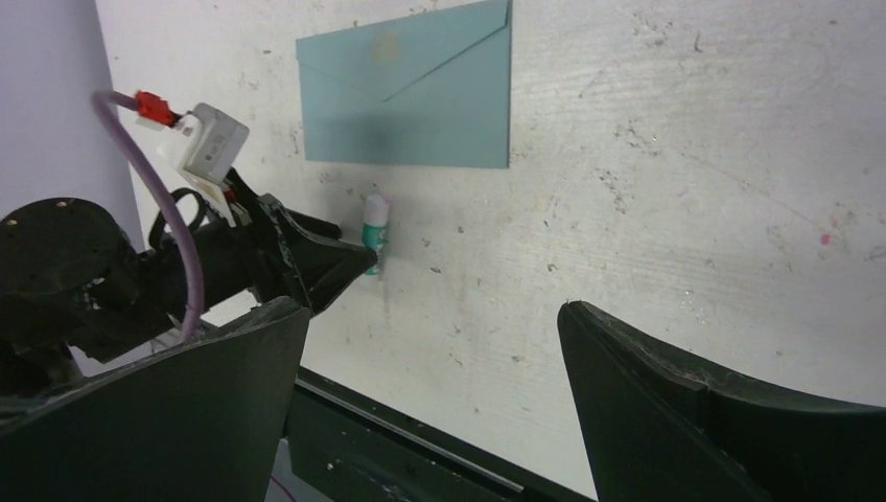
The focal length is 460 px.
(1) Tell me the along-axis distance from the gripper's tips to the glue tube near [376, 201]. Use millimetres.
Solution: The glue tube near [376, 201]: 204 millimetres.
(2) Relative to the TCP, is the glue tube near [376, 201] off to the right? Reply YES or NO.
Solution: NO
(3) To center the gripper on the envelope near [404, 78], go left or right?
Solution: Left, as far as I can tell.
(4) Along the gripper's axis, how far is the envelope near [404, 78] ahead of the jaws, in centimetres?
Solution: About 24.8 centimetres, forward only.
